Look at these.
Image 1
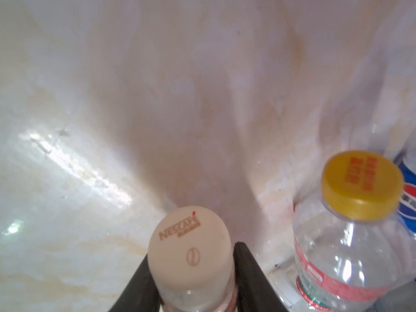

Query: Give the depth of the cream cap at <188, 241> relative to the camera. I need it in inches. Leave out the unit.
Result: 2.7
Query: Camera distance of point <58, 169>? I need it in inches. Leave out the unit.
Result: 2.7
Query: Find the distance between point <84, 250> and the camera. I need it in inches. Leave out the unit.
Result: 3.9
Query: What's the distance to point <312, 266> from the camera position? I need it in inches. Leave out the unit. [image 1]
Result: 5.2
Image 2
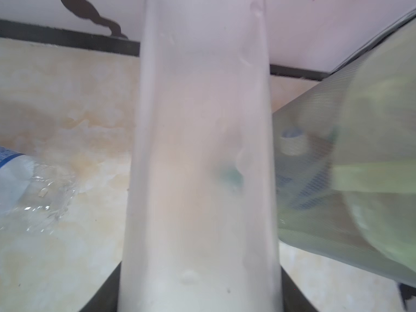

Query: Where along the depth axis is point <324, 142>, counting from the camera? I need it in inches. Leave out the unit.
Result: 7.4
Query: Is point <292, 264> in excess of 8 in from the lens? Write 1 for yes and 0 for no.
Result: 1
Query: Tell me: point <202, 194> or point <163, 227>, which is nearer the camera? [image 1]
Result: point <163, 227>
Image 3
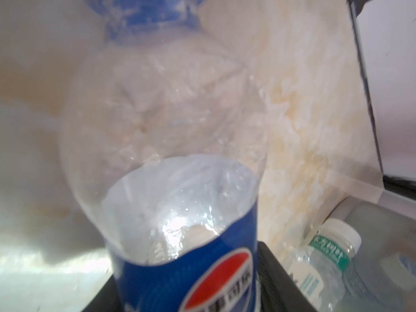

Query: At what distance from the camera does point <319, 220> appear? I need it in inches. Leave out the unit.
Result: 11.1
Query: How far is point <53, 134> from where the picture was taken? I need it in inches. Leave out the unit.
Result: 2.5
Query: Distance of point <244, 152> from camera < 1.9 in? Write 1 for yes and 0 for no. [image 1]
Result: 0
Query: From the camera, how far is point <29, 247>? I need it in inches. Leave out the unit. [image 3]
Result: 2.8
